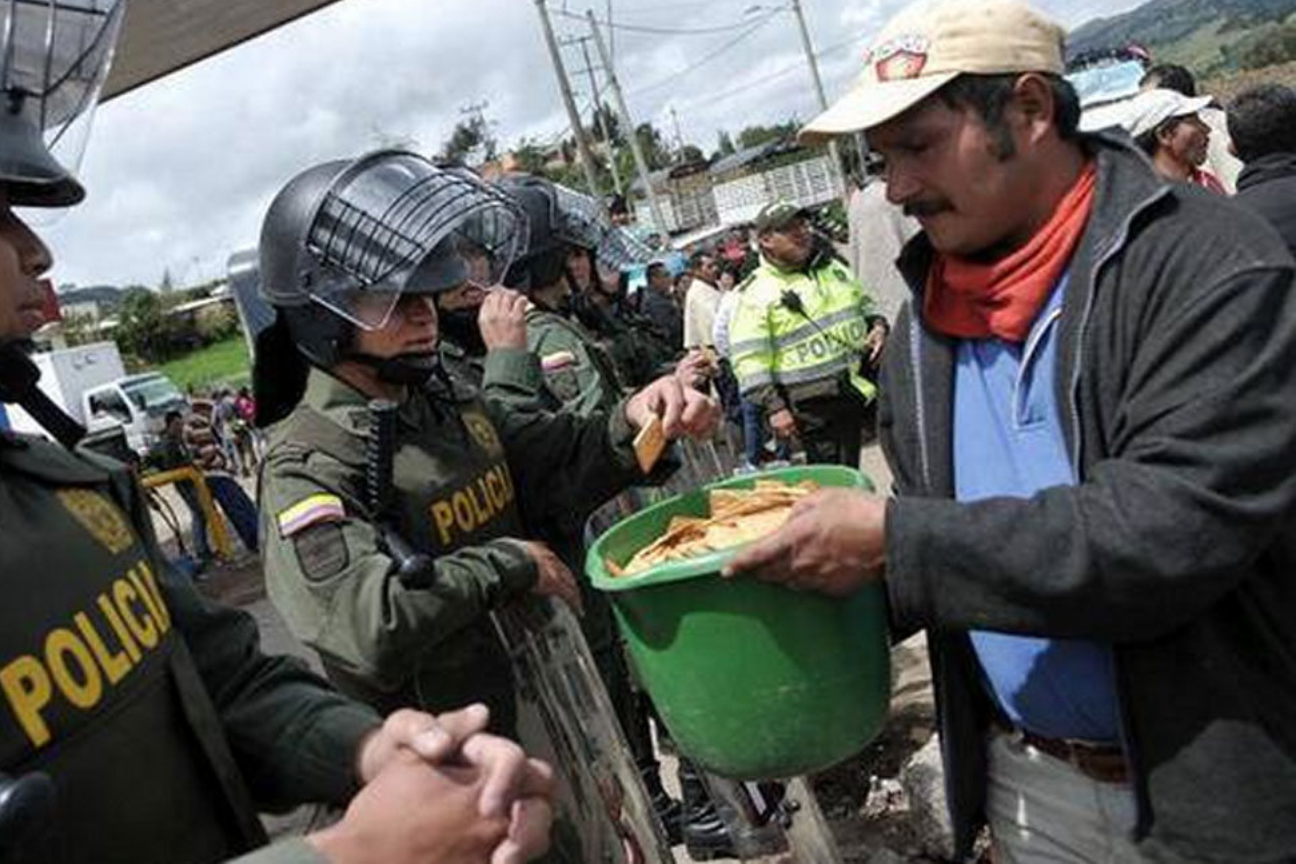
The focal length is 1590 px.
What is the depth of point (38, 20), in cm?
152.2
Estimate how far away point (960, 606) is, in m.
1.564
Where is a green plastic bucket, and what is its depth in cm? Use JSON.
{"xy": [748, 646], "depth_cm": 164.6}
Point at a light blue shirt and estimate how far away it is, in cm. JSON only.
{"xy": [1027, 469], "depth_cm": 166.0}
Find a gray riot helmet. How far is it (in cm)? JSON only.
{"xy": [377, 245], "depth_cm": 213.6}
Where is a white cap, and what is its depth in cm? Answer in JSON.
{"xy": [1141, 111], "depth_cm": 387.9}
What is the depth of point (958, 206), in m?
1.674
